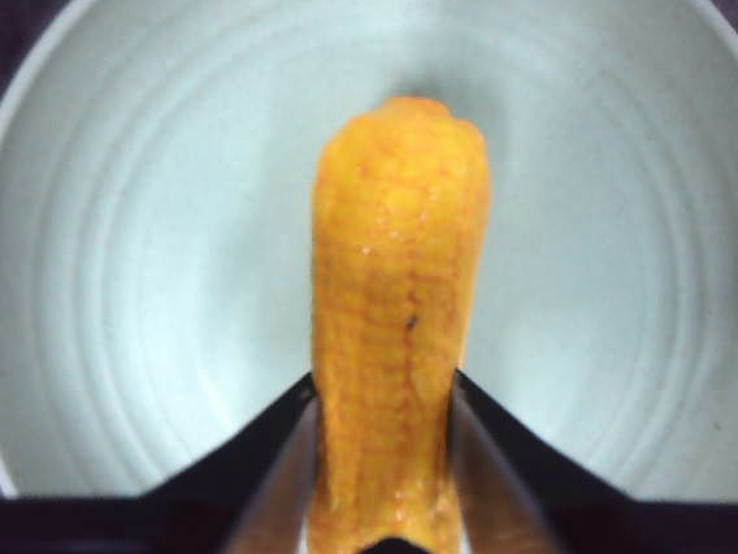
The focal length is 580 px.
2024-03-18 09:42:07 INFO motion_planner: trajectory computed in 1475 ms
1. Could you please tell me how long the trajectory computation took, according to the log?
1475 ms
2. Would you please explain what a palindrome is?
A palindrome is a word or phrase that reads the same forwards and backwards, such as "level".
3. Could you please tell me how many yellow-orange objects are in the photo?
Just one
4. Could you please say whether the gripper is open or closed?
Closed around an object
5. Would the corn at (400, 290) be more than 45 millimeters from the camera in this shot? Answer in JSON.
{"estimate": true}
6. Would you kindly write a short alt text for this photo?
Corn over a pale round dish
